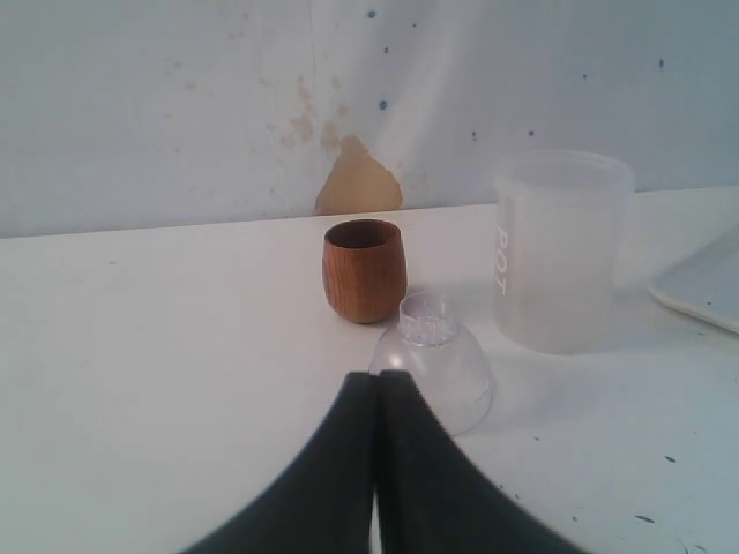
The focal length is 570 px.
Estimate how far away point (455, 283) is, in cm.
56.9
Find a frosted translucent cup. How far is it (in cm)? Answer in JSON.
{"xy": [562, 199], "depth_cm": 39.3}
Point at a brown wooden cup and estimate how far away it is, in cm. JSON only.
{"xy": [365, 282], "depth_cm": 47.6}
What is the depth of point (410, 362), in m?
0.363
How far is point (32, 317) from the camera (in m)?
0.550
